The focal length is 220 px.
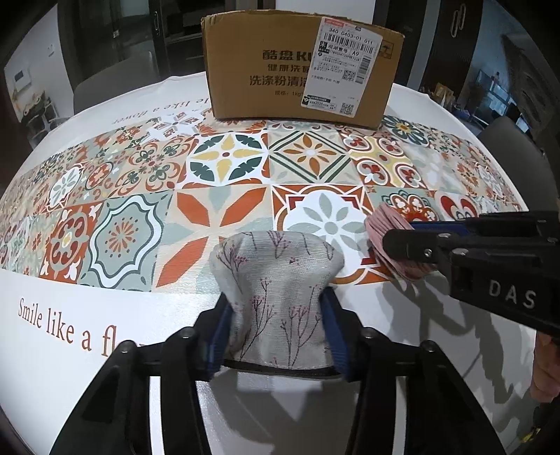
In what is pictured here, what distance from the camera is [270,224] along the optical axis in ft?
0.531

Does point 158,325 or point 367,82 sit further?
point 367,82

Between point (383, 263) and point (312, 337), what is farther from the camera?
point (383, 263)

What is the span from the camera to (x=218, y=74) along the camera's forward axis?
190mm

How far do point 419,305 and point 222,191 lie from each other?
0.607 ft

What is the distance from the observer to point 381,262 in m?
0.148

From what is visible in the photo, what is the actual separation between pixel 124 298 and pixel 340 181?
20.9 cm

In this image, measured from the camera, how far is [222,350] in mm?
76

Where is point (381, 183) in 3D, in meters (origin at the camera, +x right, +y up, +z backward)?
(0.105, 0.056, -0.194)

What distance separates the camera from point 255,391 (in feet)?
0.332

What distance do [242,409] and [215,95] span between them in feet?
1.001

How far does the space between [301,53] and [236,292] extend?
24.2 cm

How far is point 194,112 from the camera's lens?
0.272 meters

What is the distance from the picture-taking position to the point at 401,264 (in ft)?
0.388

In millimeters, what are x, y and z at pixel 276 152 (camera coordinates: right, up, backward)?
(-1, 88, -211)

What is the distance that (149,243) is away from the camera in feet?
0.495

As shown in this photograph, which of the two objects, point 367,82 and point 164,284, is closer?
point 164,284
